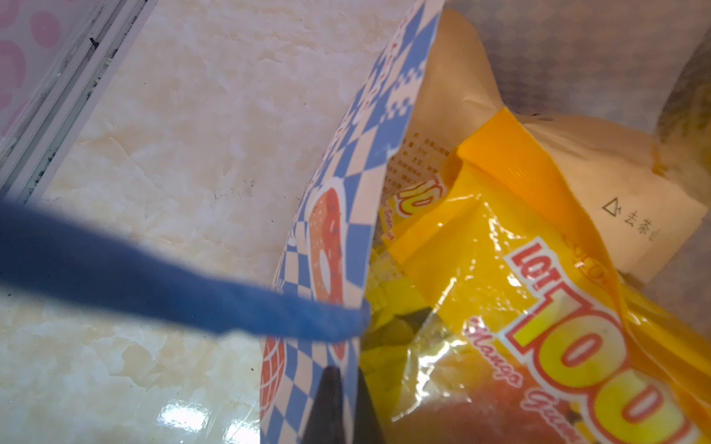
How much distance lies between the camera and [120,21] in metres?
0.34

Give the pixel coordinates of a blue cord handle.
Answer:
(93, 252)

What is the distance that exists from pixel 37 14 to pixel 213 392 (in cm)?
39.4

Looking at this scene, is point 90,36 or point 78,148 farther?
point 90,36

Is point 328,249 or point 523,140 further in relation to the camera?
point 523,140

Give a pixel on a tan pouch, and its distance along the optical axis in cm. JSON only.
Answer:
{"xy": [611, 184], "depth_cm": 15.4}

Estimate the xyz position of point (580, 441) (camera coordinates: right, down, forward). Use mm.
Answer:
(72, 65, 109)

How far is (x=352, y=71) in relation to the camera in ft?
1.23

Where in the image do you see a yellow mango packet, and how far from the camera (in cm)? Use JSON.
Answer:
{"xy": [562, 337], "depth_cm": 11.0}

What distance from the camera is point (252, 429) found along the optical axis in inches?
11.76

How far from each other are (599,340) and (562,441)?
3.3cm

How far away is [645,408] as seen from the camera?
10.4 centimetres

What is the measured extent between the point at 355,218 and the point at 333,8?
391mm

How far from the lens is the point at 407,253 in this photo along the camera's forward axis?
115mm

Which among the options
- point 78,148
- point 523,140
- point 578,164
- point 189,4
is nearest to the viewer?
point 523,140

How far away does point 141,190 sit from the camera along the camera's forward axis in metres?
0.30

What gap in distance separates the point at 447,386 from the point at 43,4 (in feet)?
1.56

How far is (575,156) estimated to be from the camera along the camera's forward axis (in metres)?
0.15

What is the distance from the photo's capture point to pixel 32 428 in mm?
259

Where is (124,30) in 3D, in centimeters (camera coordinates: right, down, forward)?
(-26.0, -20.2, 33.5)
